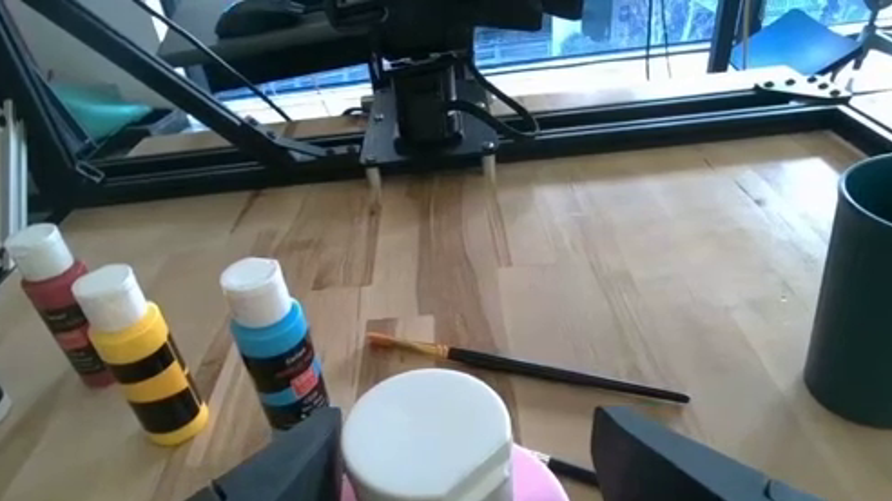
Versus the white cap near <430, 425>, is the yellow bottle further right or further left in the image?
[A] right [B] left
[B] left

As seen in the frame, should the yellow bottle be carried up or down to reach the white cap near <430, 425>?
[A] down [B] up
[A] down

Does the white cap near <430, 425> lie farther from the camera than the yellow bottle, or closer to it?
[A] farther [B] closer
[B] closer

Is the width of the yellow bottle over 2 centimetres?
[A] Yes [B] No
[A] Yes

